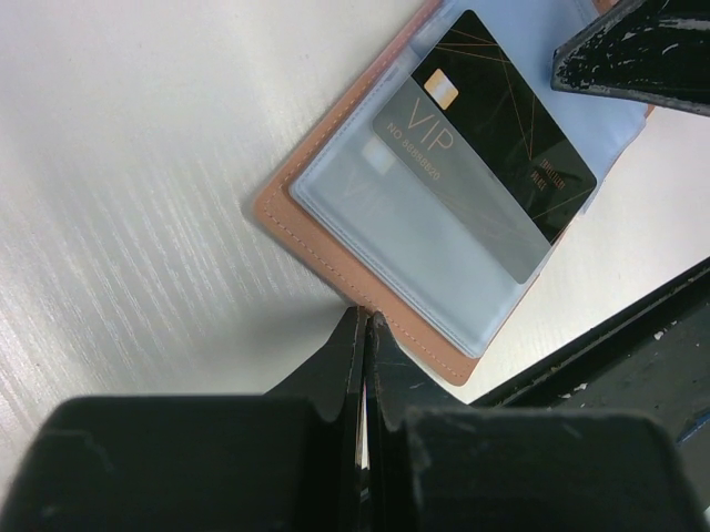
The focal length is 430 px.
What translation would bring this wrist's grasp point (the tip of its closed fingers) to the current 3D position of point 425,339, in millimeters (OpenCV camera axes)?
(23, 7, 8)

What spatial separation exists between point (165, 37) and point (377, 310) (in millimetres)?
104

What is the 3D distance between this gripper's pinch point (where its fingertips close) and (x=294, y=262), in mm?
32

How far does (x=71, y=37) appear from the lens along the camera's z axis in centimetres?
11.1

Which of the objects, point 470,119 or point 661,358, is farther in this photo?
point 661,358

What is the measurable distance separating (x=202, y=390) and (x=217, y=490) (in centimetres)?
11.4

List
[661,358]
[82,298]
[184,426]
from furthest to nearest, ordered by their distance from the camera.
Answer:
1. [661,358]
2. [82,298]
3. [184,426]

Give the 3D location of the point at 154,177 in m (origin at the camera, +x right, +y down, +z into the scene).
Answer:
(-0.059, -0.025, 0.122)

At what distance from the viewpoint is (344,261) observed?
14.4 centimetres

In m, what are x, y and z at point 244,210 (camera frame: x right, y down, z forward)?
(-0.036, -0.017, 0.133)

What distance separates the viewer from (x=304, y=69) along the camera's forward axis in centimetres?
13.5

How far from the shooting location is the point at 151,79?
0.119 metres

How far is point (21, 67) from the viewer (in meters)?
0.108

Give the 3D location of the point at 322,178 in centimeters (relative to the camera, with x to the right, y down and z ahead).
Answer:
(-1.2, -2.8, 13.7)

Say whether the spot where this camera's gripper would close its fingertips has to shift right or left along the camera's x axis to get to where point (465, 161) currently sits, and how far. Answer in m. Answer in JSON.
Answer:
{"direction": "right", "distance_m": 0.036}

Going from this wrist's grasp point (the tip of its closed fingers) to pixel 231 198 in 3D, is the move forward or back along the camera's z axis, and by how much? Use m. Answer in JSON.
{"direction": "back", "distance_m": 0.018}

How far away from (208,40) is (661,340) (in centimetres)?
24.2

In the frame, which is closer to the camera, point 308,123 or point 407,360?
point 407,360

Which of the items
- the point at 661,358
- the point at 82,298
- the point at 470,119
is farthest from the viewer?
the point at 661,358

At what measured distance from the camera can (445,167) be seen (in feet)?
0.492

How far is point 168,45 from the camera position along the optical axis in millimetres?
120

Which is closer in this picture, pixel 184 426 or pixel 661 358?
pixel 184 426

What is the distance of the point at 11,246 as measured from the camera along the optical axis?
111 mm

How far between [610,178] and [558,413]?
192mm

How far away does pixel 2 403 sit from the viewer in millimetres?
115

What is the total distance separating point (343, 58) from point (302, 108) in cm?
2.2

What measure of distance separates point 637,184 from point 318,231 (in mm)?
156
